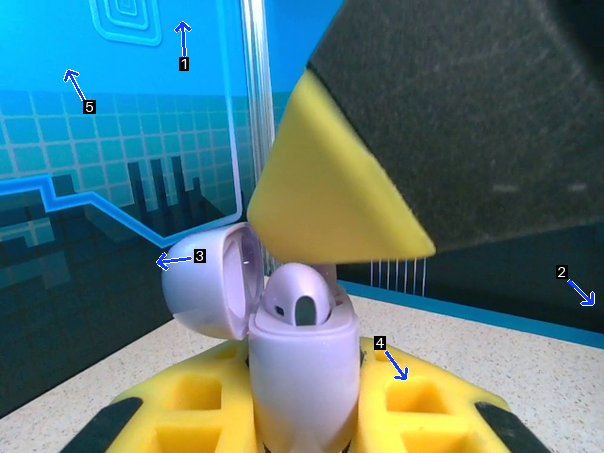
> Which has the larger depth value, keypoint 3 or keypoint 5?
keypoint 3
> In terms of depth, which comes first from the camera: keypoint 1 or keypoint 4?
keypoint 4
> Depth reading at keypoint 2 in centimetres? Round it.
58cm
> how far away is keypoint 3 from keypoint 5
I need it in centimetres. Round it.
32cm
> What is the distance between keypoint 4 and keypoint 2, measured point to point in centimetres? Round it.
68cm
